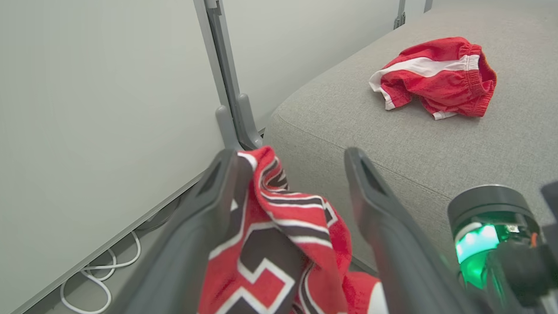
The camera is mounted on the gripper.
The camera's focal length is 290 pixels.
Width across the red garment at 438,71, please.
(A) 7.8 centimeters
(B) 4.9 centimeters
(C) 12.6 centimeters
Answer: C
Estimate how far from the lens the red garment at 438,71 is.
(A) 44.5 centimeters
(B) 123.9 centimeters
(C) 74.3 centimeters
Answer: A
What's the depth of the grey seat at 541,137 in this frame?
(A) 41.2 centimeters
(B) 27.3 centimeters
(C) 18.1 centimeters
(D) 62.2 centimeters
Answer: A
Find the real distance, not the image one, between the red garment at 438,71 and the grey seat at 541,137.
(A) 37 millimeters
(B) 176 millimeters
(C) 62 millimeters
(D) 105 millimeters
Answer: B
